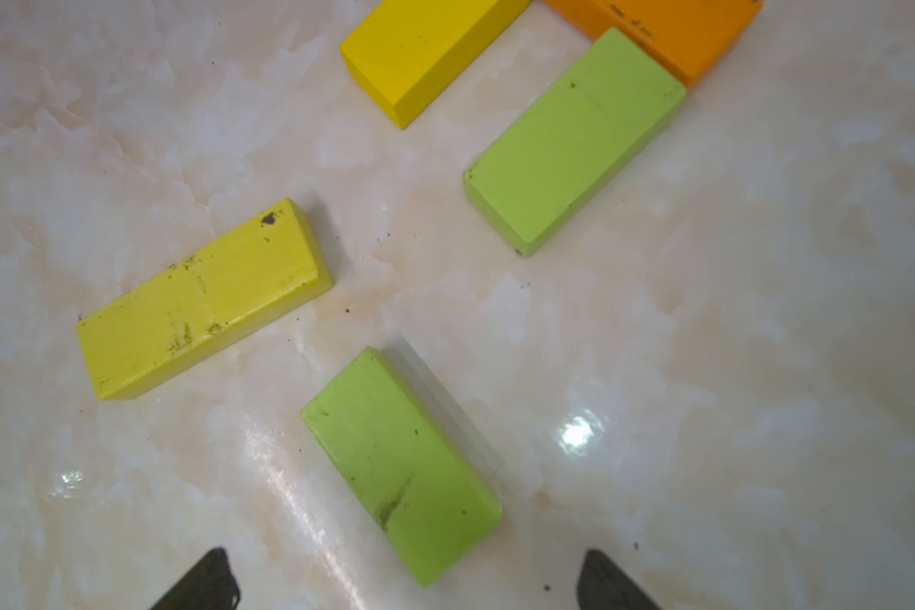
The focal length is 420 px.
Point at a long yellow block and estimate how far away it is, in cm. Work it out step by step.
Location: (259, 271)
Edges: (88, 368), (314, 239)
Apparent size = √((314 - 88)² + (368 - 239)²) = 260 px
Actual size ≈ 9.0 cm
Distance from the camera = focal length · actual size / apparent size = 420 · 9.0 / 260 = 14.5 cm
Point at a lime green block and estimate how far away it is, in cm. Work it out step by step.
Location: (610, 103)
Edges: (534, 101), (609, 178)
Apparent size = √((609 - 534)² + (178 - 101)²) = 107 px
Actual size ≈ 3.1 cm
Distance from the camera = focal length · actual size / apparent size = 420 · 3.1 / 107 = 12.2 cm
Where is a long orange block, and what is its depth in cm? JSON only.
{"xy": [686, 19], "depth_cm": 12.2}
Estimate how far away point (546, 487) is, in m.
0.13
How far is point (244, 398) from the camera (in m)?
0.15
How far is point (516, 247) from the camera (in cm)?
13.4
